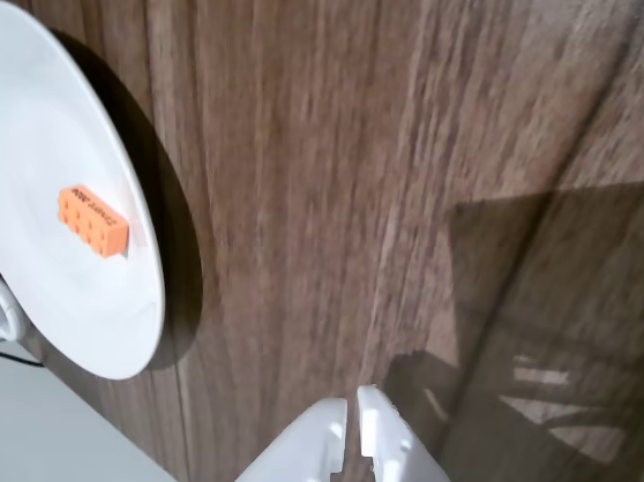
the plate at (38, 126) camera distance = 20.2 centimeters.
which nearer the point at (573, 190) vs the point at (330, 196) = The point at (573, 190).
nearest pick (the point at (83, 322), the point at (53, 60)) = The point at (53, 60).
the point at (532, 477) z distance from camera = 11.8 centimeters.
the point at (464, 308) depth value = 11.4 centimeters.
